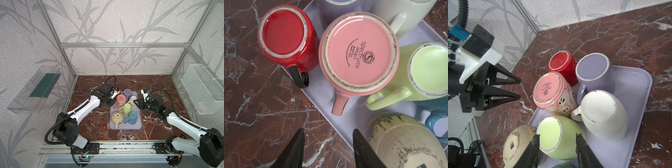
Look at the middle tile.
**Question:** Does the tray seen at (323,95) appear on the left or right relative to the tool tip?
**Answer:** left

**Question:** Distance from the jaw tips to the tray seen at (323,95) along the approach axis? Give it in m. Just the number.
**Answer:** 0.120

